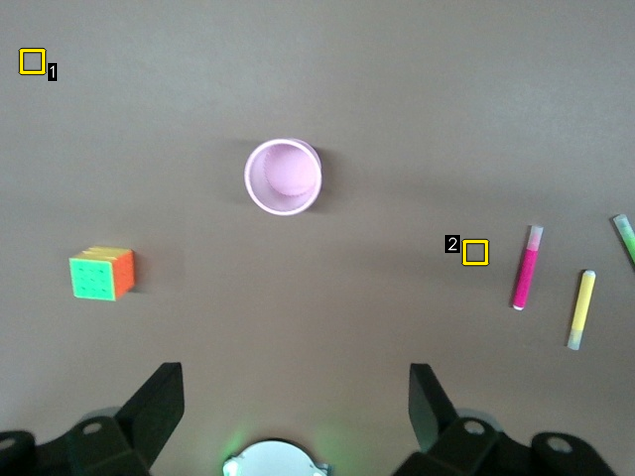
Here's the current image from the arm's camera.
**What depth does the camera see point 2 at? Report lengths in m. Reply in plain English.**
Around 0.570 m.

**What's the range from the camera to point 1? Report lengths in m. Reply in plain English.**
Around 0.512 m.

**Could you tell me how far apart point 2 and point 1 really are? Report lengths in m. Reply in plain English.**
Somewhere around 0.671 m.

